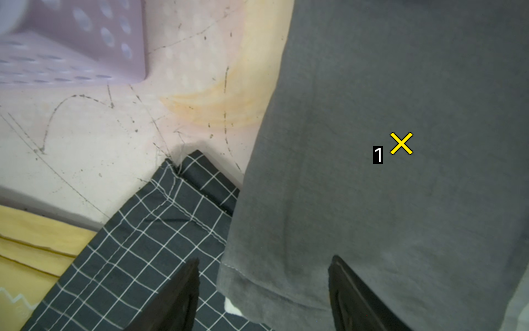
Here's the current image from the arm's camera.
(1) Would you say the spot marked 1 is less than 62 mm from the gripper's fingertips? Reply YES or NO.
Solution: NO
